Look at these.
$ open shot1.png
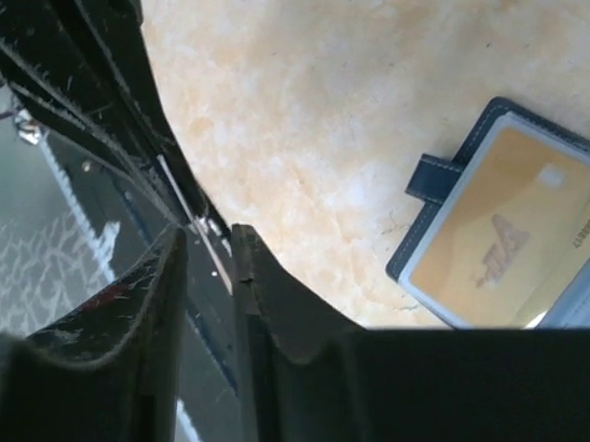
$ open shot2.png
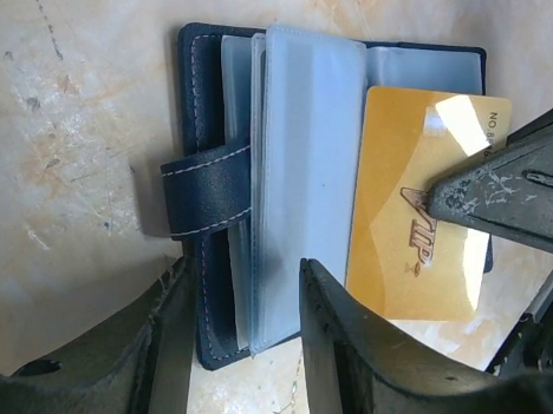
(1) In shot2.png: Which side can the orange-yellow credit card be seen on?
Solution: Right
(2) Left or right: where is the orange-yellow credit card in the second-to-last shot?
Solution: Right
